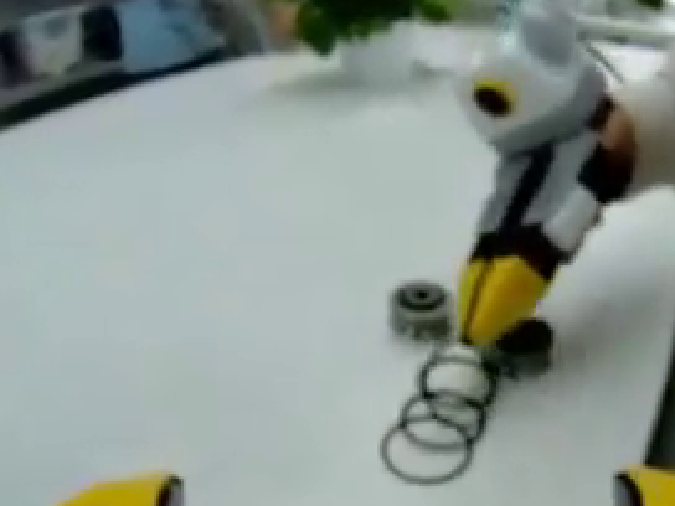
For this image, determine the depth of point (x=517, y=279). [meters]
0.249m
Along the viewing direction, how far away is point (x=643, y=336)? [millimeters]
296mm
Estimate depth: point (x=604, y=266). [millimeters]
372mm
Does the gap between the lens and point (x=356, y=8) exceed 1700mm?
no
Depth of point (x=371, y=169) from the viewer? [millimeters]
576mm
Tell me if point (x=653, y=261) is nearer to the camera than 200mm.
no
